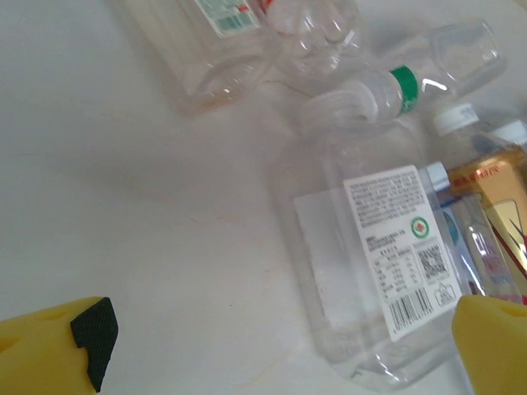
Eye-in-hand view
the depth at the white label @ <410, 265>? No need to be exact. 19 cm
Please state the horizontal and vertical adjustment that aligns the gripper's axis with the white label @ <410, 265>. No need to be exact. right: 7 cm, down: 5 cm
